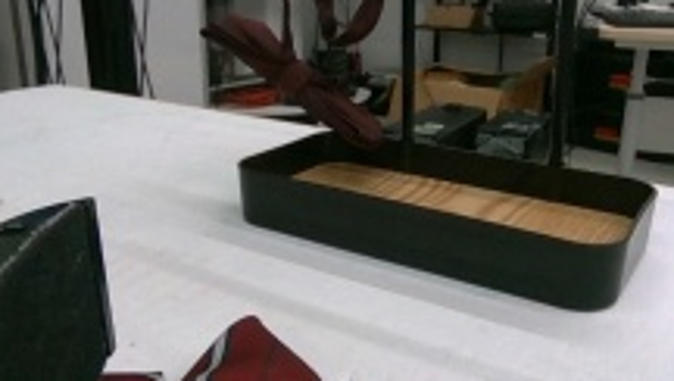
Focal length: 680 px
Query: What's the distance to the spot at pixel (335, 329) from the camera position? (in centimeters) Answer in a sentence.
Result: The distance between the lens and the spot at pixel (335, 329) is 25.9 cm.
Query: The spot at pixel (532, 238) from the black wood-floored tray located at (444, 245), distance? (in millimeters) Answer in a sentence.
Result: Taking depth into account, the spot at pixel (532, 238) and the black wood-floored tray located at (444, 245) are 40 mm apart.
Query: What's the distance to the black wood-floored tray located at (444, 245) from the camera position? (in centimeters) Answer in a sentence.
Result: The depth of the black wood-floored tray located at (444, 245) is 29.6 cm.
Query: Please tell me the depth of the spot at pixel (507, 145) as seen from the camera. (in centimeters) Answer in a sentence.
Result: In camera coordinates, the spot at pixel (507, 145) has a depth of 177.4 cm.
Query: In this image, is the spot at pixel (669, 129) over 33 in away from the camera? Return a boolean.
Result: True
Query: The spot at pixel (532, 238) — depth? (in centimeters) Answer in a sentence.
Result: Seen from the camera, the spot at pixel (532, 238) lies at a depth of 27.2 cm.
